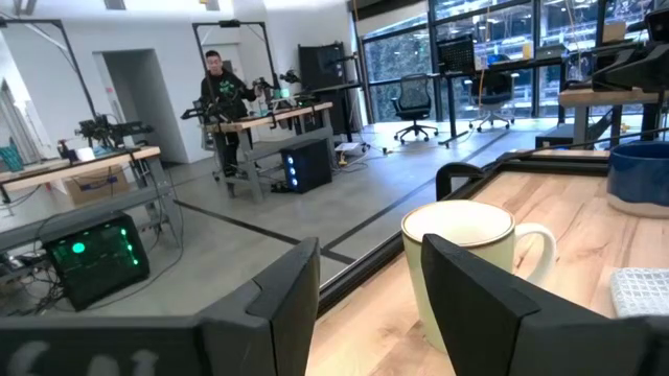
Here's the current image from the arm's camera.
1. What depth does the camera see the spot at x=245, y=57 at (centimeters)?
Roughly 507.2 centimeters from the viewpoint.
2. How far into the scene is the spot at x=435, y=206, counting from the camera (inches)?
Estimated at 12.8 inches.
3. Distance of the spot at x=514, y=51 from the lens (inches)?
Looks like 165.0 inches.
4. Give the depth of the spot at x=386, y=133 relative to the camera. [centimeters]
538.2 centimeters, roughly.
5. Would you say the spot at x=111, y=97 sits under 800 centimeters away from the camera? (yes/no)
Yes.
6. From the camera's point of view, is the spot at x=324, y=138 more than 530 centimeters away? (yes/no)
No.
